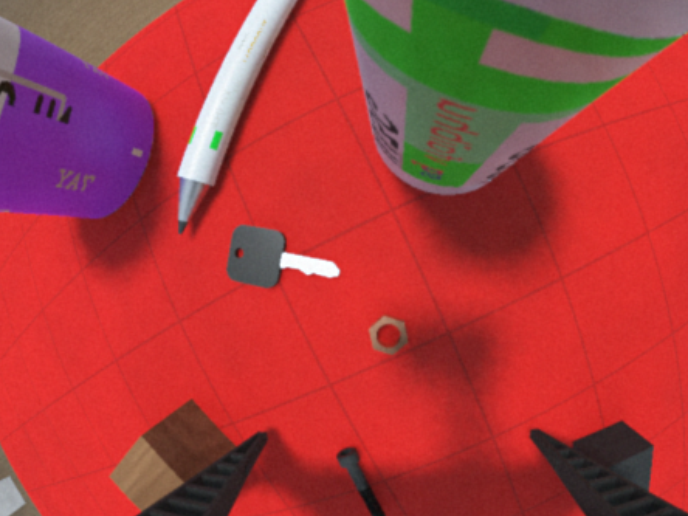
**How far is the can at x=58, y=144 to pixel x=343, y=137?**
10.6 cm

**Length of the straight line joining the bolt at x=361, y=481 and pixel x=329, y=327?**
6.6 cm

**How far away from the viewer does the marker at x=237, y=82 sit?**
12.4 cm

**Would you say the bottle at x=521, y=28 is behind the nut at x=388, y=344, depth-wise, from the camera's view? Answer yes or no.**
no

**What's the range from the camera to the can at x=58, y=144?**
9.0 cm

